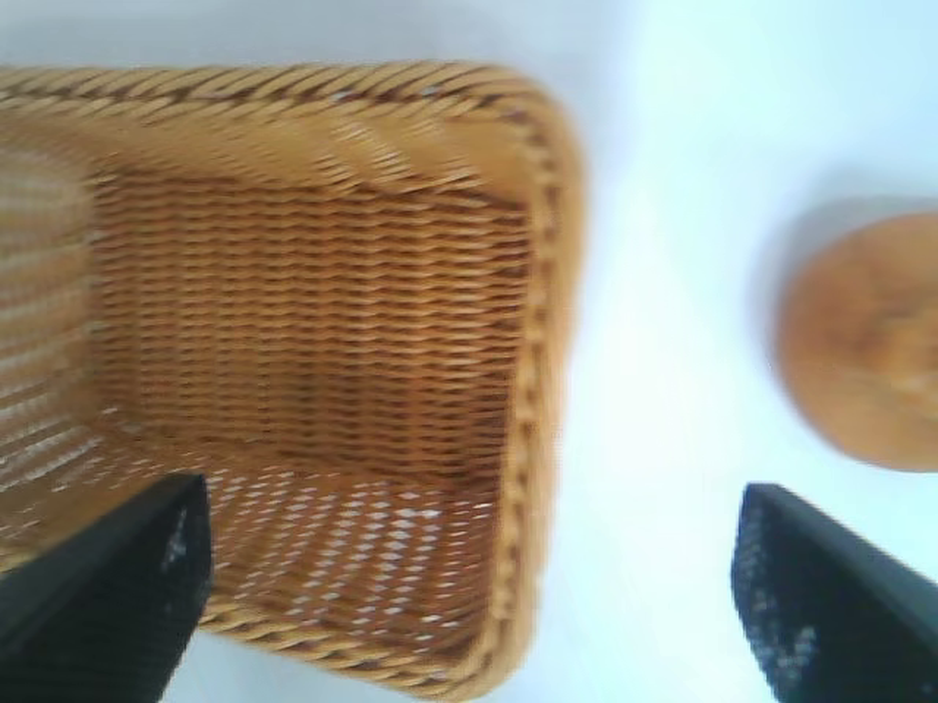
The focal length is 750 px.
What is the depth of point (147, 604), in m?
0.100
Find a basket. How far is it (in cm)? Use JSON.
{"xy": [287, 279], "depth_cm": 32.8}
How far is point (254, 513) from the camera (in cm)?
31.4
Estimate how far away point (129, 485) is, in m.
0.336
